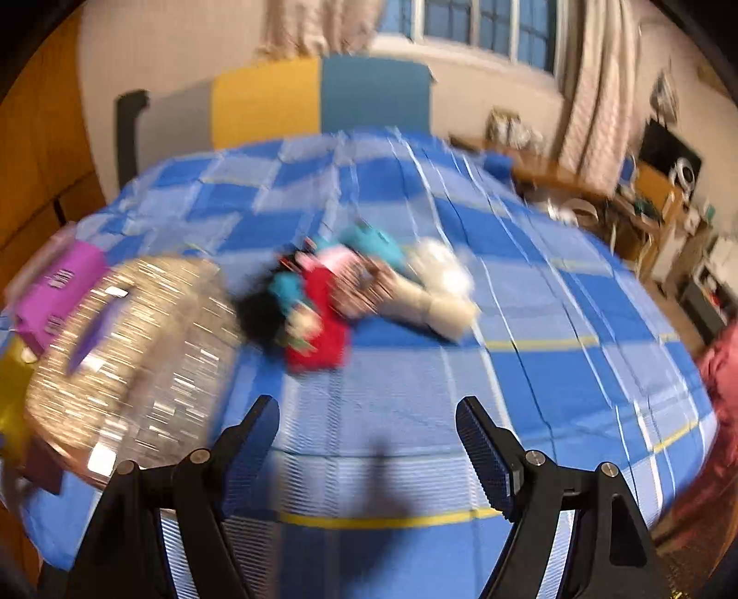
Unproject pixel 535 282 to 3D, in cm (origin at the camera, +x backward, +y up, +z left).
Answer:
(-33.4, 5.4, -23.0)

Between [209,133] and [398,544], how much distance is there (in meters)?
1.129

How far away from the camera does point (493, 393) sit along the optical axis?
223 mm

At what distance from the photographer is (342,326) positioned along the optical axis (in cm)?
23.4

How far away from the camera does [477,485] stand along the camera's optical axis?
166 millimetres

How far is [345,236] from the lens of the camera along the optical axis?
11.33 inches

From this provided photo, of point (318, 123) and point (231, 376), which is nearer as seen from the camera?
point (231, 376)

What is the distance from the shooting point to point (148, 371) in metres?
0.114

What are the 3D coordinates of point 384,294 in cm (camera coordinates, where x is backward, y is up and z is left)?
(-24.5, 2.4, -1.6)

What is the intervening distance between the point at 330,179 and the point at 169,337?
508 millimetres

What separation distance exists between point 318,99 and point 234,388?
0.925 meters

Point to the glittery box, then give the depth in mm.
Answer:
[128,350], 113 mm

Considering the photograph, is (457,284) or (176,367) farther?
(457,284)

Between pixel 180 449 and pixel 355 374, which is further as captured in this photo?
pixel 355 374

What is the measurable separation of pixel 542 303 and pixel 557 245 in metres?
0.201

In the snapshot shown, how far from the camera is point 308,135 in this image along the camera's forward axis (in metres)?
0.759

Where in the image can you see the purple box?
(60, 290)

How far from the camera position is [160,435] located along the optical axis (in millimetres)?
116

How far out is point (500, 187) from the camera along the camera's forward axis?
633 mm

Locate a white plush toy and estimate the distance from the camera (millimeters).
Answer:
[443, 285], 262 millimeters
